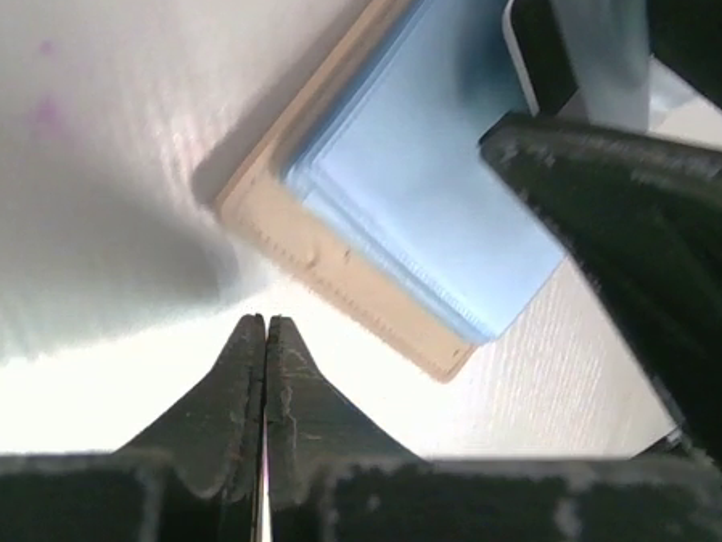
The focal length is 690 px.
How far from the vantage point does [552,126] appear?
136 mm

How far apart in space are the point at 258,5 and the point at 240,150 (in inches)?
1.11

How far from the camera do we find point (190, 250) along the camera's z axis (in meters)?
0.141

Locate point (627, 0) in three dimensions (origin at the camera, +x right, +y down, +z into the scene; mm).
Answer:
(58, -60, 159)

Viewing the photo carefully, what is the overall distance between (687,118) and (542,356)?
3.66 inches

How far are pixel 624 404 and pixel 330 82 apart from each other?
0.248 m

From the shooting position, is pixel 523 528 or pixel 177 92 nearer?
pixel 523 528

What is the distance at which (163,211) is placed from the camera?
0.132 meters

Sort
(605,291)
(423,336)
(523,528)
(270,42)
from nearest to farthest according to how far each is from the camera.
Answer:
1. (523,528)
2. (270,42)
3. (605,291)
4. (423,336)

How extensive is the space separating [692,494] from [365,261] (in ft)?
0.438

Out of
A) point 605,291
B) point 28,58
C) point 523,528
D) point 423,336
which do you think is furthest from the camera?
point 423,336

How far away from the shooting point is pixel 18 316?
12.5 cm

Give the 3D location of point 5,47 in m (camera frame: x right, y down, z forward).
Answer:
(-0.055, -0.035, 0.100)

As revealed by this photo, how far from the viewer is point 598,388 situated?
0.999ft

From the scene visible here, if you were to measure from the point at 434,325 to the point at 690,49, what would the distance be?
0.091 metres

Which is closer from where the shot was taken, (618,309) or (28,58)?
(28,58)

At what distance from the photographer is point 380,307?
0.181 m

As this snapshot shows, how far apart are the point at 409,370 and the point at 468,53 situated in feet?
0.308

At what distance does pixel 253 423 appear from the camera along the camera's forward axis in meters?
0.088

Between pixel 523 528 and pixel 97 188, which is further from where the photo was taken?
pixel 97 188

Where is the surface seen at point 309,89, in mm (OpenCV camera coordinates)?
(-11, -37, 138)

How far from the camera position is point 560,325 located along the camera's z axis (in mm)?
256

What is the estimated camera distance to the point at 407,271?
17.2 cm
